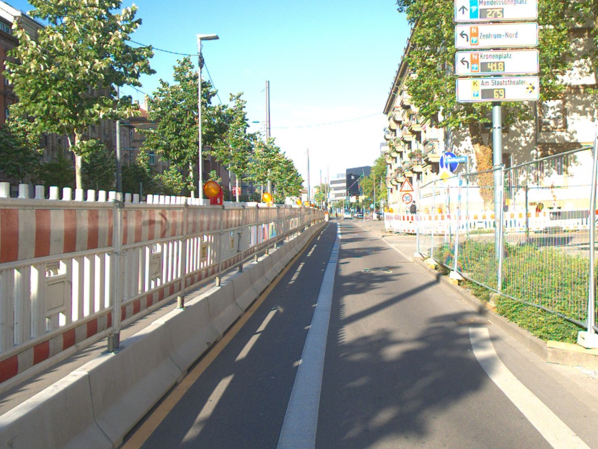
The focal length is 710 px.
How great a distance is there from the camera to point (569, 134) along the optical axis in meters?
40.0

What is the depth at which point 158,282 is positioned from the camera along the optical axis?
640 centimetres

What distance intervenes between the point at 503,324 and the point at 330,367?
136 inches

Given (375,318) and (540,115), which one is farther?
(540,115)

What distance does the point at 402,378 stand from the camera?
660 cm

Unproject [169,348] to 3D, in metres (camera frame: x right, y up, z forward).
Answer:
(-1.17, -1.07, 6.50)

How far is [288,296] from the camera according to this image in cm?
1276

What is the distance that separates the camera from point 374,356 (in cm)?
755

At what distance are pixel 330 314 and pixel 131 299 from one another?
5392 mm

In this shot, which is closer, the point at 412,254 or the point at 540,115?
the point at 412,254

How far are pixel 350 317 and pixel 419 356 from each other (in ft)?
9.40

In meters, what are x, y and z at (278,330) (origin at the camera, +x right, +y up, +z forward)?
(-0.27, -1.32, 9.26)

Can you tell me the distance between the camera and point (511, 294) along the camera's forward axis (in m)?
9.95

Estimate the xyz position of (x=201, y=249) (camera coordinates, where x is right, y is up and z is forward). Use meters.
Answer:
(-1.13, -0.28, 8.34)

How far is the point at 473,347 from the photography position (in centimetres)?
799

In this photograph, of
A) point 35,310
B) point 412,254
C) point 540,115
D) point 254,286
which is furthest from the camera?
point 540,115

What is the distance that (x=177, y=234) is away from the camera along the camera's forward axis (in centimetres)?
702

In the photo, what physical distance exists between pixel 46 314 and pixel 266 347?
4.36 m

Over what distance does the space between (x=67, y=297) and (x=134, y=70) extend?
9.10 meters

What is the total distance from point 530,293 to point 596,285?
4.02 feet

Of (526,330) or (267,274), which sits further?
(267,274)

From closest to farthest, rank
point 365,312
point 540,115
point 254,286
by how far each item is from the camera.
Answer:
point 365,312 < point 254,286 < point 540,115

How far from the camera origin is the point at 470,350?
7777mm
